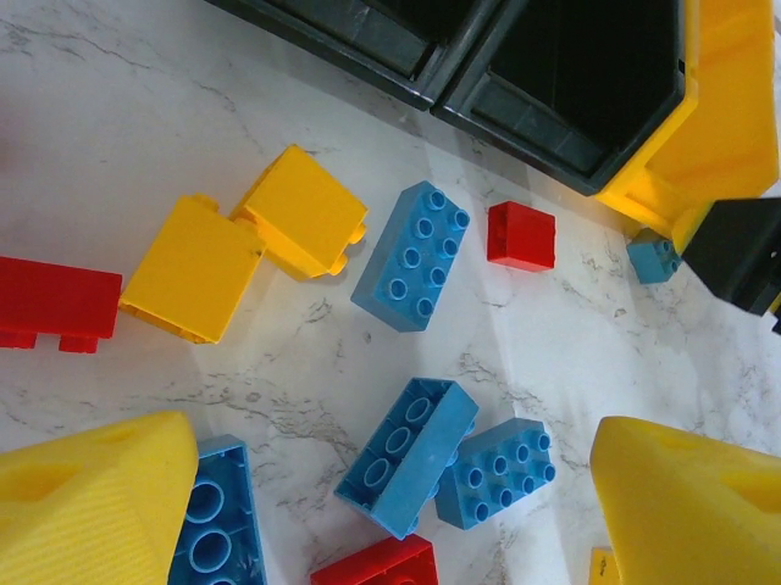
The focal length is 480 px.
> Is the blue lego at 503,463 the wrong answer to 'which is more to the right in this image, the blue lego at 503,463 or the yellow lego at 308,218?'
Answer in JSON.
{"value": "no"}
> If the blue lego at 503,463 is towed to the left on screen, is it being pulled toward the yellow lego at 308,218? Answer in JSON.
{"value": "yes"}
> Reading the photo as a north-up map, which of the blue brick at 408,268 or the blue lego at 503,463 would you reach first when walking in from its northern edge? Answer in JSON.
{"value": "the blue brick"}
